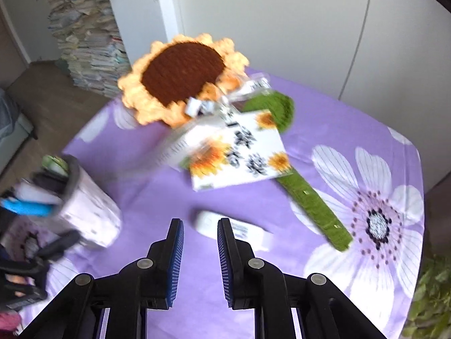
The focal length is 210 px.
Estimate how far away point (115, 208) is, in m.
0.227
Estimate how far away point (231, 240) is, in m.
0.098
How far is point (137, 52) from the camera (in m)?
0.662
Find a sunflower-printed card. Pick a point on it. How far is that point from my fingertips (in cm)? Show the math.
Where the fingertips would meet: pixel (203, 227), depth ≈ 12.9 cm
Sunflower-printed card: pixel (248, 152), depth ≈ 22.8 cm
Forward = object depth - fingertip depth = 22.8 - 12.9 = 9.9 cm
Right of the fingertips ≈ 5.2 cm
Down from the fingertips ≈ -5.7 cm
Distance = √(forward² + right² + down²) = √(9.9² + 5.2² + (-5.7)²) = 12.6 cm
